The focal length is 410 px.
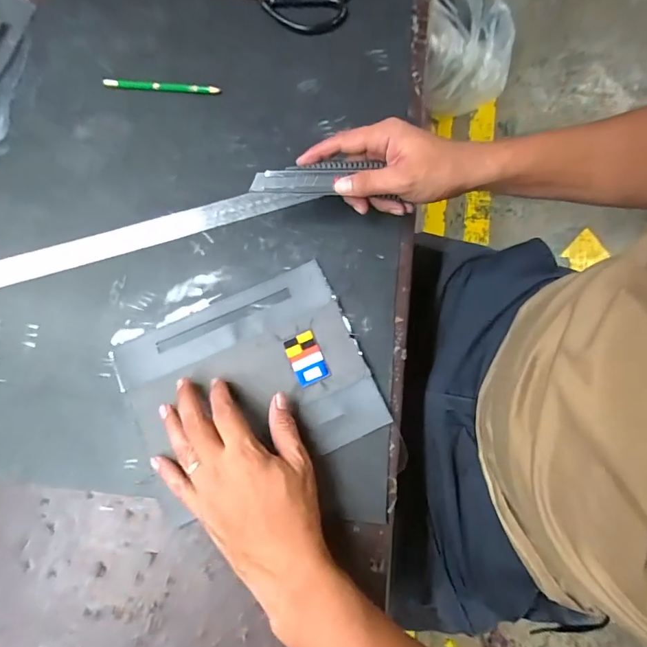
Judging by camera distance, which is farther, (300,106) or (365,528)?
(300,106)

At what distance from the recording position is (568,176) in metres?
0.363

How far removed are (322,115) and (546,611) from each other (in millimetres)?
588

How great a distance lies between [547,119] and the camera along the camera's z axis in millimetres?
1405

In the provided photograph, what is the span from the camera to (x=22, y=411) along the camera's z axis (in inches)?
15.23

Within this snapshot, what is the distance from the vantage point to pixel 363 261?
0.420 m

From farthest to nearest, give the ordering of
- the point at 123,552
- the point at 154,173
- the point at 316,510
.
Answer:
the point at 154,173 > the point at 123,552 > the point at 316,510

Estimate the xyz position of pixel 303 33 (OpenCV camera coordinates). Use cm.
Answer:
(-2.5, -36.7, 48.6)

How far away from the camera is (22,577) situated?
358 mm

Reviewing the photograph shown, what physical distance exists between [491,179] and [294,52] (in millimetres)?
302

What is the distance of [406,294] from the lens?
16.49 inches

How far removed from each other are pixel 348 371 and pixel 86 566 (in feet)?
0.920

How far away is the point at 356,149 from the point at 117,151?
0.285 m

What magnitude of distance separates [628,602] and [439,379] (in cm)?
23.5

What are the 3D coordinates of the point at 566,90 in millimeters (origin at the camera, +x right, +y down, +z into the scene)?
(870, -836, 1397)

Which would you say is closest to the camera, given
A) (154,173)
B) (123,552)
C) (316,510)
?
(316,510)

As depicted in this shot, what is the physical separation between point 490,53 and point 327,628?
1489 mm

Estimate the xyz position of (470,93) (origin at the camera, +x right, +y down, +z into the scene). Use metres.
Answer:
(0.471, -0.741, 1.256)

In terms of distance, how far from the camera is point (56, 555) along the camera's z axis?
14.32 inches

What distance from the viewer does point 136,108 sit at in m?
0.459

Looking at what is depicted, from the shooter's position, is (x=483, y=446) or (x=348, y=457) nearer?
(x=348, y=457)

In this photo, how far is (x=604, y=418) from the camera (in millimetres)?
279
